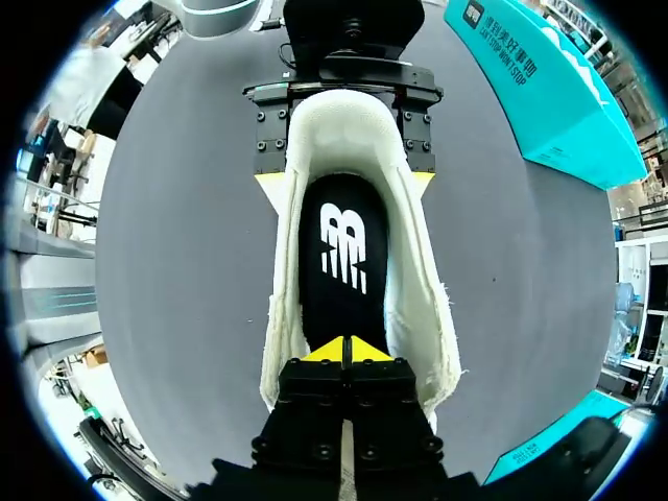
The z-distance from the camera to the point at (317, 244) is fourteen centimetres.
The camera sees the point at (186, 290) at a depth of eighteen centimetres.
As the crow flies, the point at (186, 290) to the point at (218, 211) is nine centimetres.
The point at (495, 398) appears at a camera distance of seventeen centimetres.
